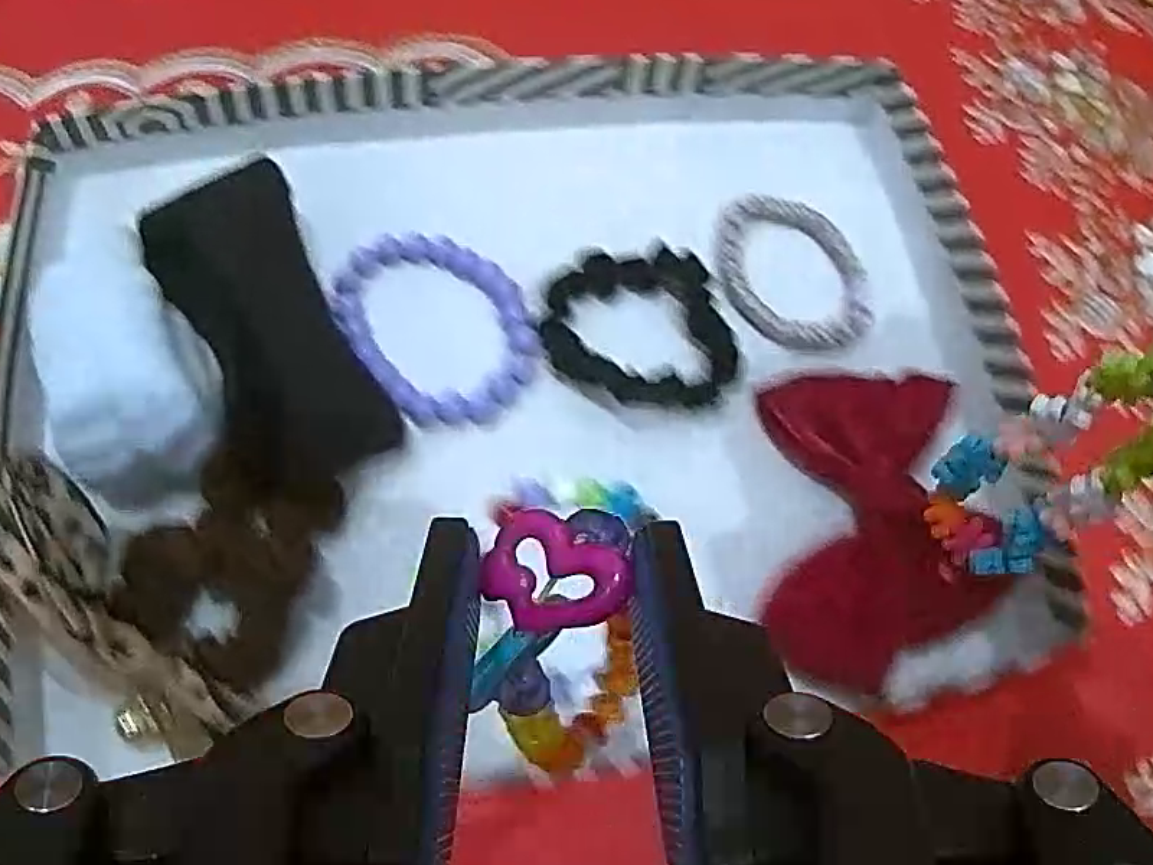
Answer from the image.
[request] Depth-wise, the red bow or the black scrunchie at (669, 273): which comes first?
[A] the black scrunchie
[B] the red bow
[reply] B
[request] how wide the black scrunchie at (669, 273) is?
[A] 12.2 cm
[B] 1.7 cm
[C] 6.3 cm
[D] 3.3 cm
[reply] C
